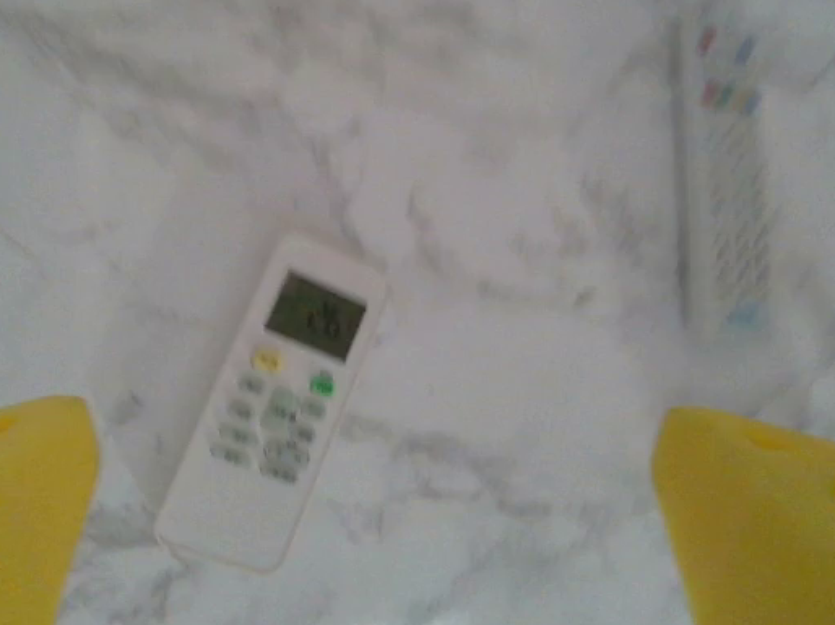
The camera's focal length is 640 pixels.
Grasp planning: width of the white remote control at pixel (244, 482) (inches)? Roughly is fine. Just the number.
2
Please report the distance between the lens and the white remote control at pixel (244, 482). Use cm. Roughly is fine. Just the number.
26
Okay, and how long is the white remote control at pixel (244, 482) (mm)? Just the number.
135
